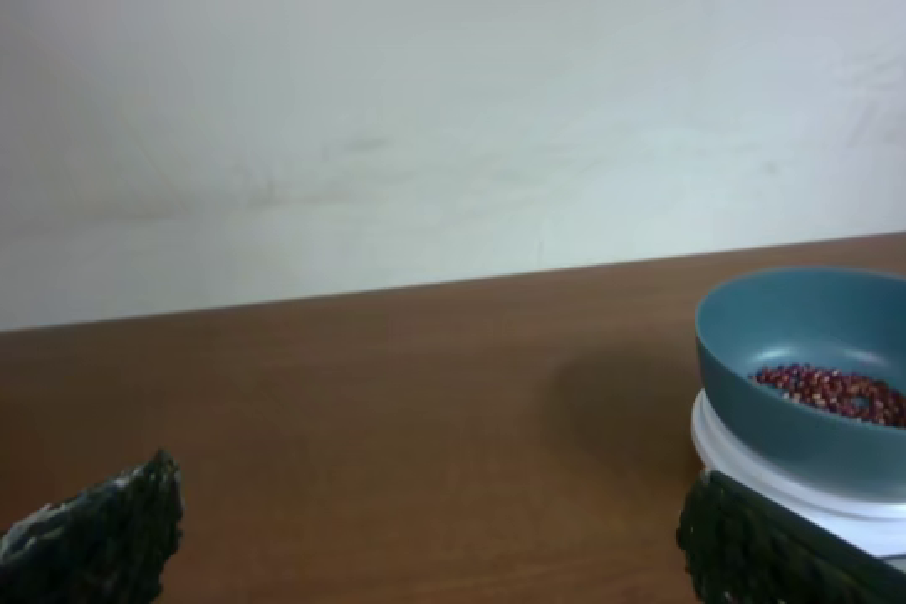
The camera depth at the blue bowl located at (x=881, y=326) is 35cm.
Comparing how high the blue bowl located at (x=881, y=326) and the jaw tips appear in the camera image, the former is higher.
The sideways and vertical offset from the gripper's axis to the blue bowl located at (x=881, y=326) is 29cm right and 10cm down.
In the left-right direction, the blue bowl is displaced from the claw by 29cm right.
